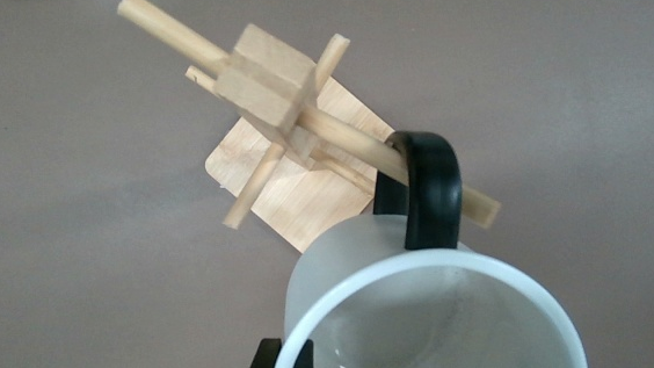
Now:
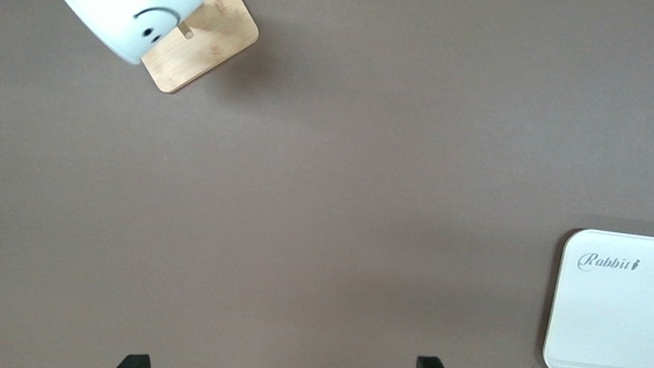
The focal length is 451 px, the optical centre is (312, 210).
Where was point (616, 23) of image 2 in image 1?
out of view
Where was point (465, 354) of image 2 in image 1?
out of view
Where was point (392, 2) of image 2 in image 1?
[557, 52]
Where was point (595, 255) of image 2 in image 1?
out of view
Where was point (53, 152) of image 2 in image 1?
out of view
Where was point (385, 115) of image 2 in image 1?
[597, 189]
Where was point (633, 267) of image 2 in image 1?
out of view
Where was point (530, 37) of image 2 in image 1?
out of view
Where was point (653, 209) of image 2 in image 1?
out of view
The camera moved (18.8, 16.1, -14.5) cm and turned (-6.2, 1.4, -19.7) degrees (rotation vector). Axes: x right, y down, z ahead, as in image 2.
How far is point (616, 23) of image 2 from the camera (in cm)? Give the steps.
Same point in image 1: out of view, so can't triangulate
Depth by eye ≈ 60.4 cm
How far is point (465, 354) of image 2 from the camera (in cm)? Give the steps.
Same point in image 1: out of view, so can't triangulate
Depth by eye ≈ 66.9 cm
